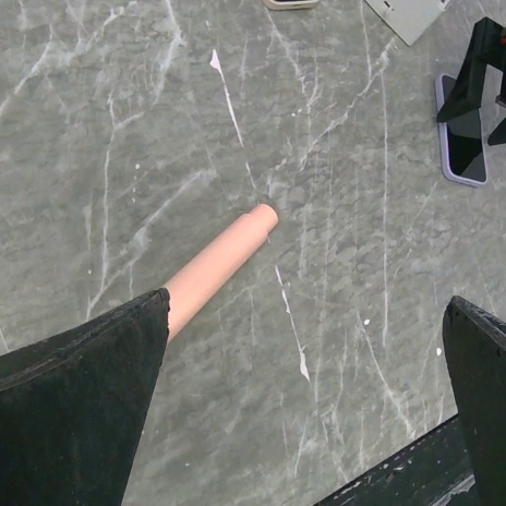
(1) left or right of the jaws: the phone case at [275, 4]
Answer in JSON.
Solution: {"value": "left"}
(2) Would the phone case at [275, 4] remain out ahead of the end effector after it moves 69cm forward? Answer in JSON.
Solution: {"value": false}
